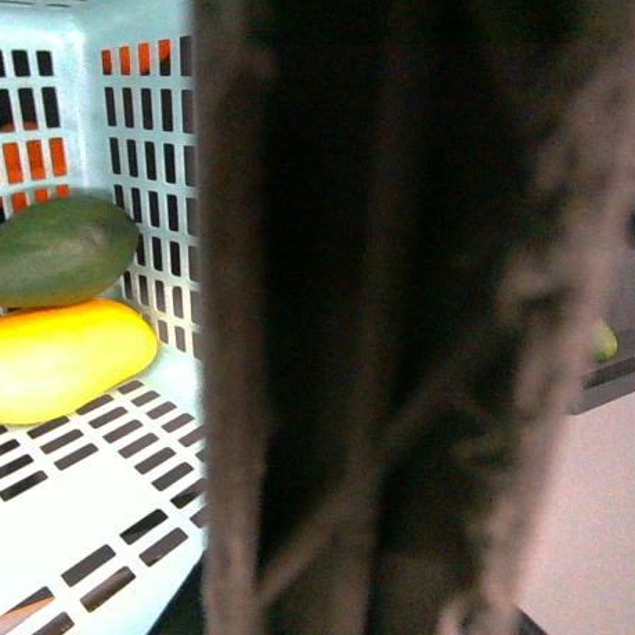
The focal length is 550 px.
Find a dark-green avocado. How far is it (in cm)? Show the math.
Location: (51, 252)
Edges: (43, 202), (59, 306)
Apparent size = √((59 − 43)² + (306 − 202)²) = 105 px
Actual size ≈ 5.3 cm
Depth = focal length × actual size ÷ apparent size = 550 × 5.3 ÷ 105 = 27.8 cm
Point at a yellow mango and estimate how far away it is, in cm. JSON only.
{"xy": [46, 361], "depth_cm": 27.8}
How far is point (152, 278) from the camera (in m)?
0.339
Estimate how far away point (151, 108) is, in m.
0.278
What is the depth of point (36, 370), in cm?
27.5
